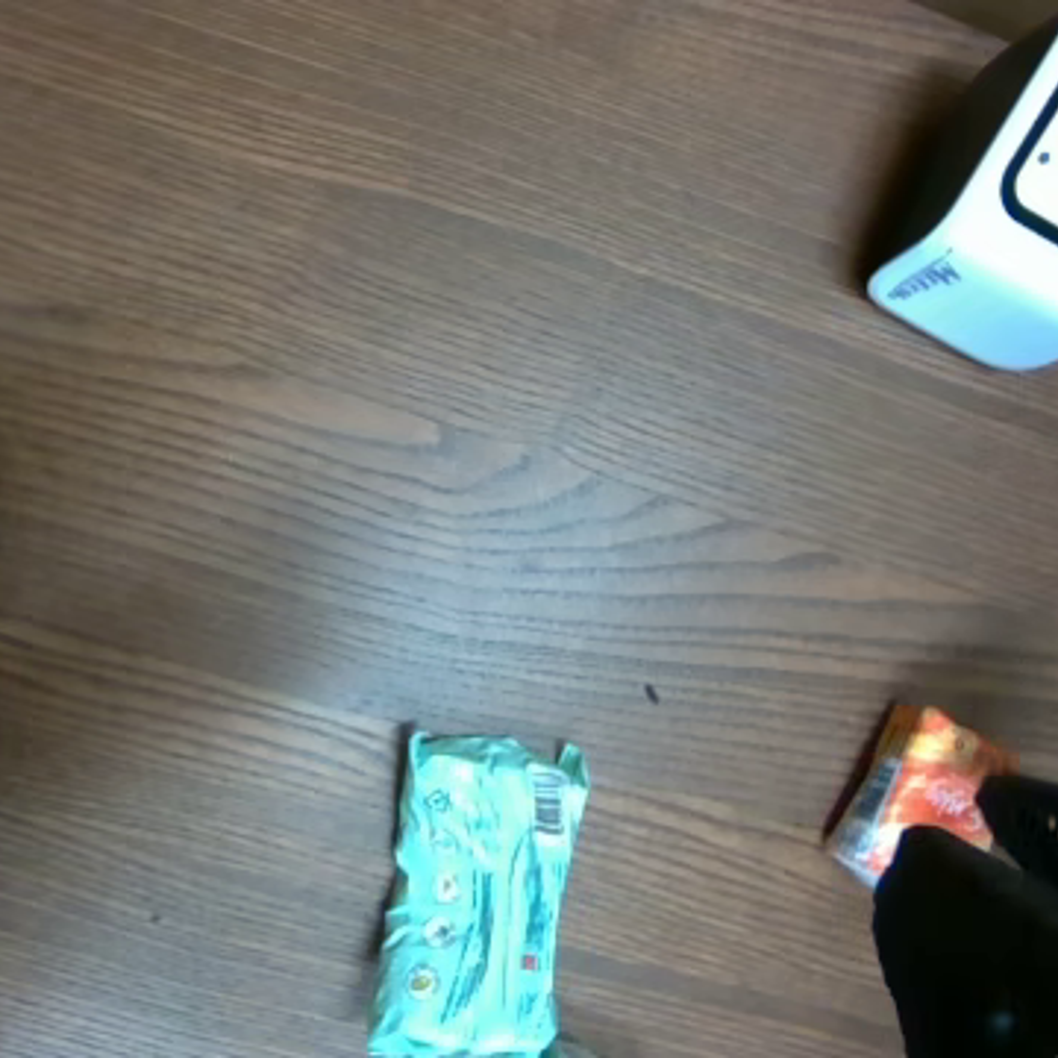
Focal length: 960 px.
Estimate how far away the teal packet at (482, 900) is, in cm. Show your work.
Physical size ≈ 6.5 cm
Opposite edges: (394, 890), (560, 910)
Size in the image = √((560 − 394)² + (910 − 890)²) = 167 px
Distance from the camera = focal length × physical size / size in the image = 960 × 6.5 / 167 = 37.4 cm
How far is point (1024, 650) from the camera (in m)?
0.44
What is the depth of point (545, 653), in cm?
40.1
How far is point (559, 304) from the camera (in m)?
0.41
